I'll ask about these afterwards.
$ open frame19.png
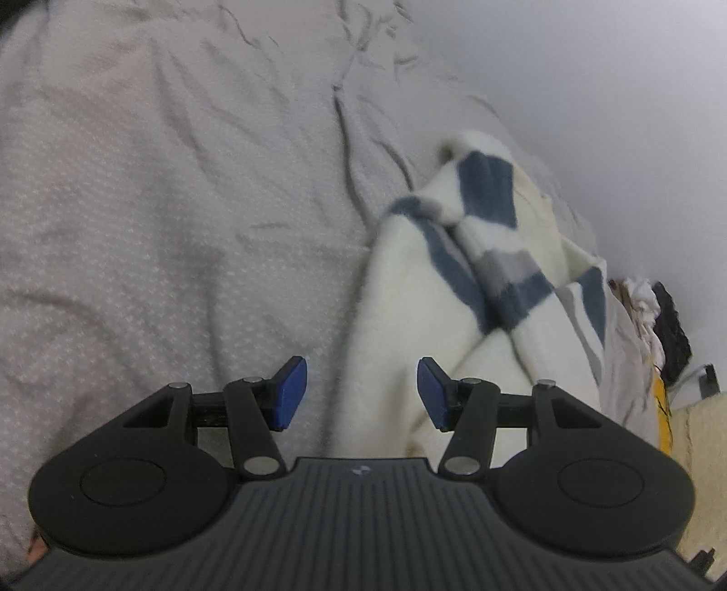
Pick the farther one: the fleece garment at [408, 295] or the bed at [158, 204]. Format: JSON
{"estimate": "fleece garment"}
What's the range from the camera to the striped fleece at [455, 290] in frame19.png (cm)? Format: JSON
{"estimate_cm": 26.8}
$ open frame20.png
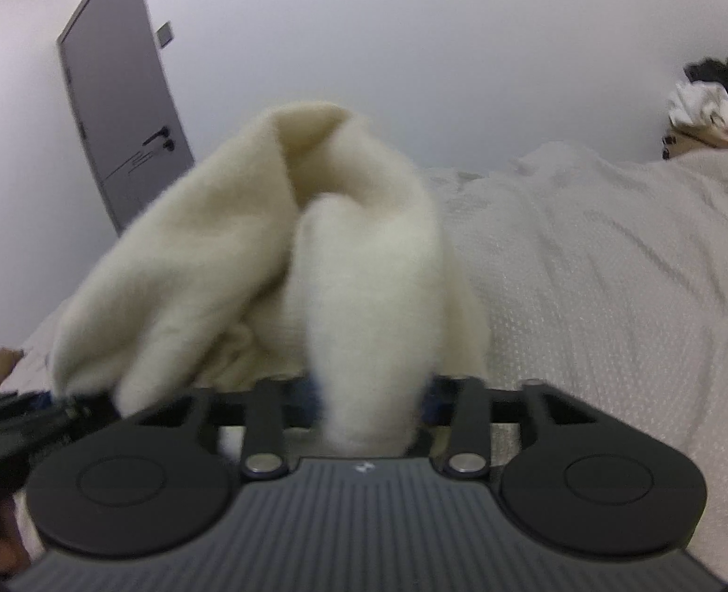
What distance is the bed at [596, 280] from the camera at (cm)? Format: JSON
{"estimate_cm": 22.6}
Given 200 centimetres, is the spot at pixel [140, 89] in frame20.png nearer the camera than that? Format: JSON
{"estimate": true}
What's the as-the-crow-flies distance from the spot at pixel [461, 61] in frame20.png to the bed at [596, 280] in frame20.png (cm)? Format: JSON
{"estimate_cm": 75.4}
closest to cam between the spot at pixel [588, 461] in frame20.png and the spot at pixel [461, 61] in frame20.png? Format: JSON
{"estimate": "spot at pixel [588, 461] in frame20.png"}
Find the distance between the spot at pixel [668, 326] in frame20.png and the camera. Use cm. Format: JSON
{"estimate_cm": 15.9}
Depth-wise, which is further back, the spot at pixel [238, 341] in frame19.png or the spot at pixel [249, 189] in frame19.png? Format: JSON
{"estimate": "spot at pixel [249, 189] in frame19.png"}
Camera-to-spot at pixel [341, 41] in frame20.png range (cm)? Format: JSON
{"estimate_cm": 78.6}
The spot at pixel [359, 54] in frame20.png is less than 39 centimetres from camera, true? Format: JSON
{"estimate": false}
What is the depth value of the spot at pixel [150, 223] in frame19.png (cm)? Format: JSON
{"estimate_cm": 16.5}
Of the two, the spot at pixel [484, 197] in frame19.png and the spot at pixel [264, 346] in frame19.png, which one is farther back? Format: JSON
{"estimate": "spot at pixel [484, 197] in frame19.png"}
